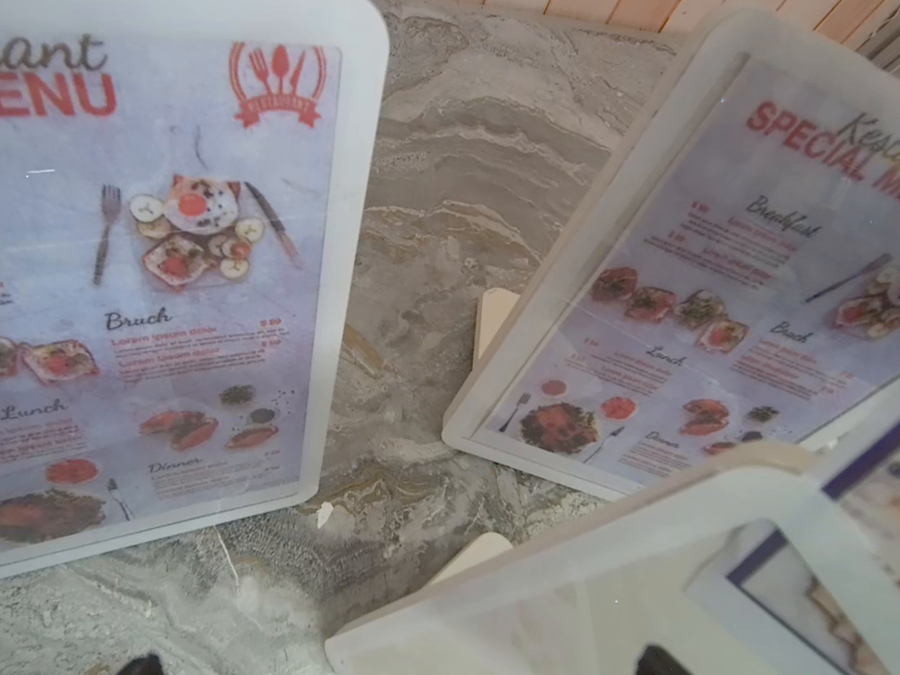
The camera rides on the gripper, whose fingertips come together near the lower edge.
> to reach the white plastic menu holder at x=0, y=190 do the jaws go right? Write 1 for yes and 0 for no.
0
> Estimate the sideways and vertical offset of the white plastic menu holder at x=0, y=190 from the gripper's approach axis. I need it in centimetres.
Left 8.2 cm, up 6.7 cm.
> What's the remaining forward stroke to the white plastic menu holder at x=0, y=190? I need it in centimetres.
5.4 cm.
